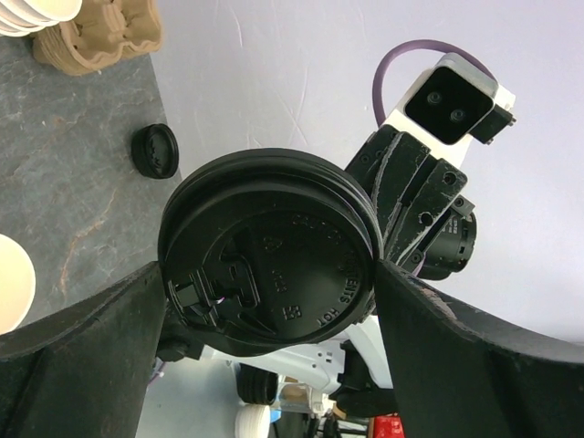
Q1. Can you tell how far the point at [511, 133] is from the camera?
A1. 26.1 in.

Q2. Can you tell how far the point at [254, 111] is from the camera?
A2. 29.2 in.

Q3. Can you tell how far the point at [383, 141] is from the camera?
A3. 9.9 in.

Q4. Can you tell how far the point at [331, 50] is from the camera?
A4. 26.6 in.

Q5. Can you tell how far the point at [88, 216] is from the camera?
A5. 21.1 in.

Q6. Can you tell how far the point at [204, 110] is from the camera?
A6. 30.0 in.

